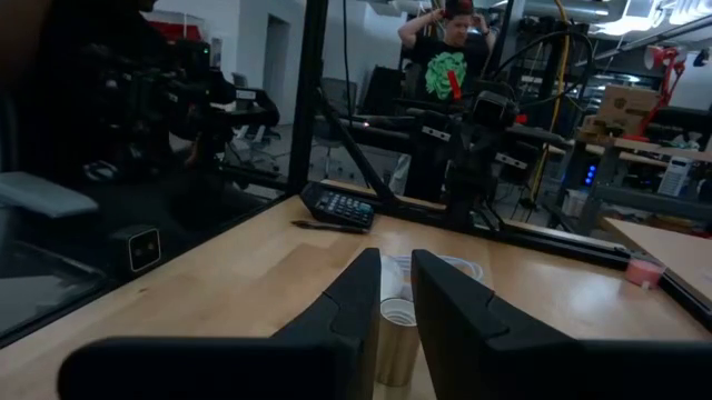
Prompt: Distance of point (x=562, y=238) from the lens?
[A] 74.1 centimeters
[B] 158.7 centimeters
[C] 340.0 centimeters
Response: [A] 74.1 centimeters

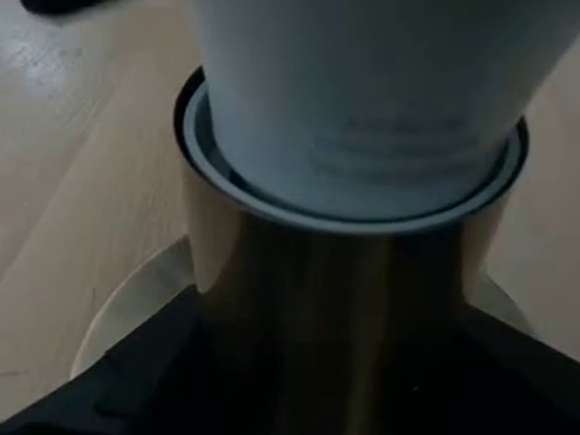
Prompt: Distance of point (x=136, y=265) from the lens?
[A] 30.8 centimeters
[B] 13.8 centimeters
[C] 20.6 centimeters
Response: [B] 13.8 centimeters

